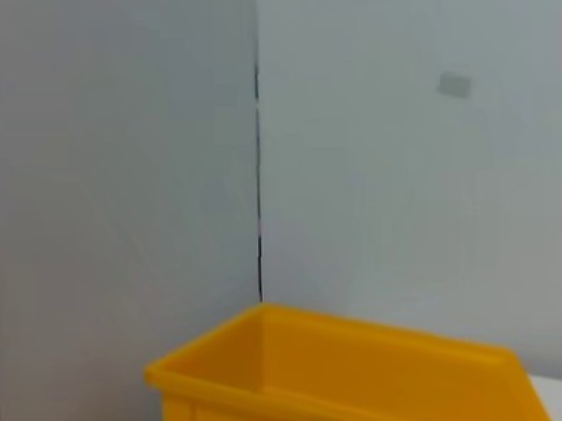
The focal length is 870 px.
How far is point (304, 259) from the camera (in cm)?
92.0
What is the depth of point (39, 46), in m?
0.58
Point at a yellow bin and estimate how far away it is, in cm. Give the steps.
Location: (448, 407)
Opposite edges: (161, 394), (535, 394)
Size in the image = 535 − 161 = 374 px
Real size ≈ 22.8 cm
Depth = focal length × real size ÷ size in the image = 870 × 22.8 ÷ 374 = 53.0 cm
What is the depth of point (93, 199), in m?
0.64
